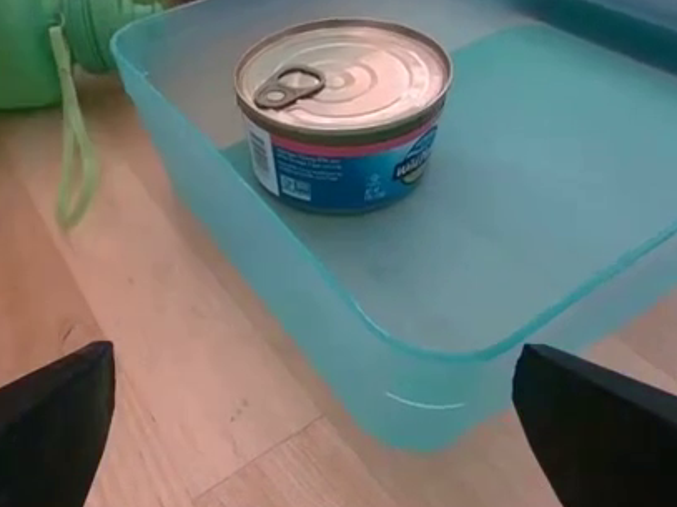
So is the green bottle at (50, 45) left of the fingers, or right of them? Left
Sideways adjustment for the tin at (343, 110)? 19 millimetres right
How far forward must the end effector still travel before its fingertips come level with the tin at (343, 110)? 114 millimetres
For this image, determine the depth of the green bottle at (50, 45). 263 millimetres
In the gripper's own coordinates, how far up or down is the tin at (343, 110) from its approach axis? 42 millimetres up
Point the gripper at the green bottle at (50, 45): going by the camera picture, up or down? Up
